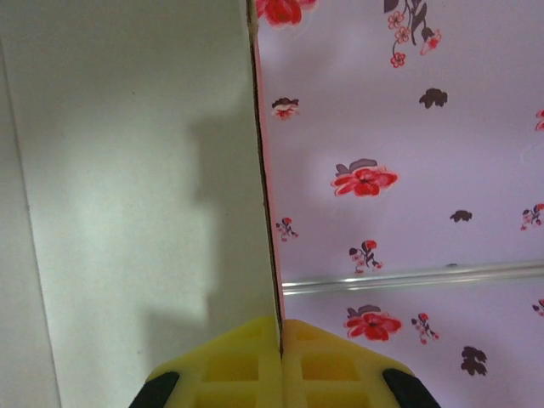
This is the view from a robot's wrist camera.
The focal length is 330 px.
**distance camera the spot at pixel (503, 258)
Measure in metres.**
Close to 0.718m.

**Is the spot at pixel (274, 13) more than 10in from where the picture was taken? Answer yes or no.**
yes

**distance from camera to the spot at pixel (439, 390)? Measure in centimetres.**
Maybe 58.9cm.

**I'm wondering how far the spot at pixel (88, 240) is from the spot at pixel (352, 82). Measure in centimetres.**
Somewhere around 44.8cm.

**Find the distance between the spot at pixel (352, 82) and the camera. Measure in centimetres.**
The spot at pixel (352, 82) sits about 49.1cm away.

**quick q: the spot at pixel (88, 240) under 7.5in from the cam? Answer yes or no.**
yes

